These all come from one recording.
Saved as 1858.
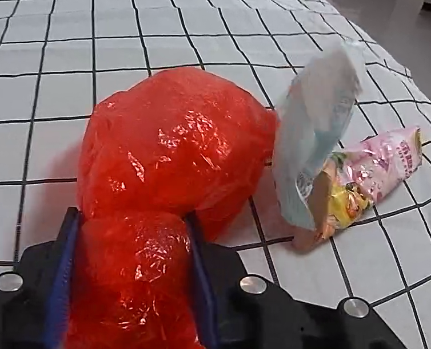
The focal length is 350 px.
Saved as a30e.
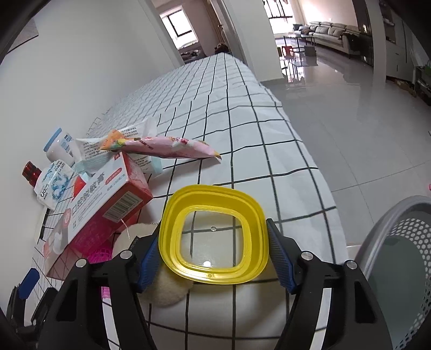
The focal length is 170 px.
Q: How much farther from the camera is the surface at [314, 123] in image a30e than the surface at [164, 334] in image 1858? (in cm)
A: 107.8 centimetres
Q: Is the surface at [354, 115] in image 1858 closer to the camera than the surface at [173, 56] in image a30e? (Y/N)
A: Y
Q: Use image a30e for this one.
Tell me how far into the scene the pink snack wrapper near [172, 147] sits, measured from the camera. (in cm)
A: About 16.1 centimetres
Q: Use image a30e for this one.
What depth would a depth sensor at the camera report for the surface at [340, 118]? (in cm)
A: About 111.9 centimetres
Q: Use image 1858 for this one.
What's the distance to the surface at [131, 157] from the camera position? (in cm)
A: About 10.8 centimetres
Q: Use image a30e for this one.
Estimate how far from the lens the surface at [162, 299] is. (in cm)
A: About 9.4 centimetres
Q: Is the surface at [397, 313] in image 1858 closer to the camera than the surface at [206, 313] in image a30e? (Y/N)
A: N
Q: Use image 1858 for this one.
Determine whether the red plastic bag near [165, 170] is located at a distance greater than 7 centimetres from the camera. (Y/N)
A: Y
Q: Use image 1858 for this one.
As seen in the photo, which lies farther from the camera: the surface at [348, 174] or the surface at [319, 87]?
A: The surface at [348, 174]
